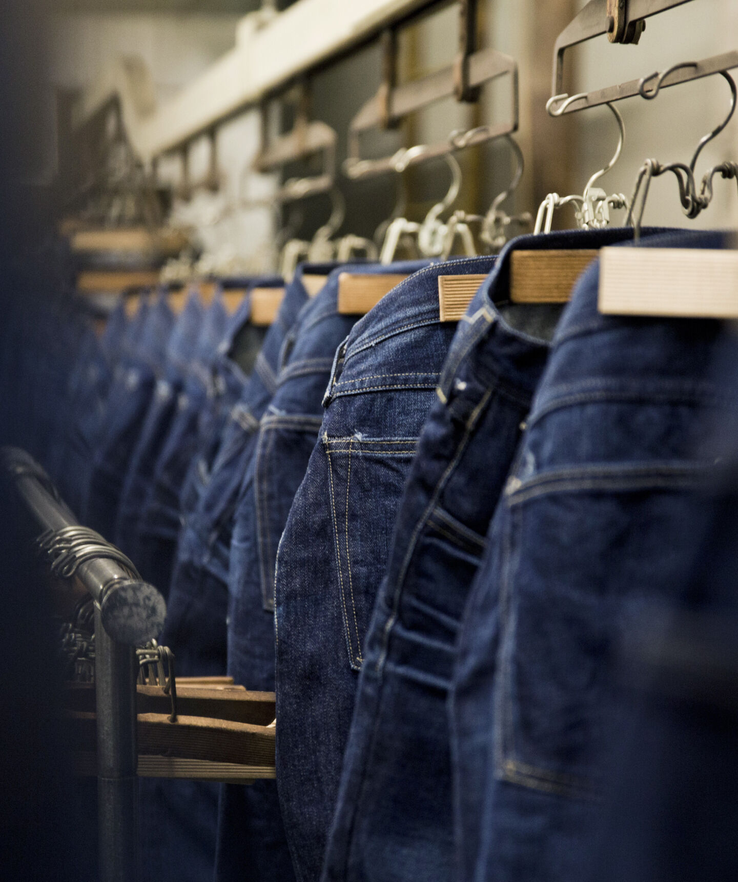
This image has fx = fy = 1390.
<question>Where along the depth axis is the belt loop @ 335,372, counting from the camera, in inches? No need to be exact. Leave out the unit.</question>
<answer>37</answer>
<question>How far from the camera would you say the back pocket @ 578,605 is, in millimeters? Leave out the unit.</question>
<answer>674</answer>
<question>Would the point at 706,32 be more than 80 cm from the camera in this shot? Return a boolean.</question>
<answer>True</answer>
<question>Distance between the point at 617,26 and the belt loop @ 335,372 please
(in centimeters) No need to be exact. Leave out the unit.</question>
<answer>29</answer>
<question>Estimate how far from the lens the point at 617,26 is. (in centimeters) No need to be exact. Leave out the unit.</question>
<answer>91</answer>
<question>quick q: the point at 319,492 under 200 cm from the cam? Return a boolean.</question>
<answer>True</answer>
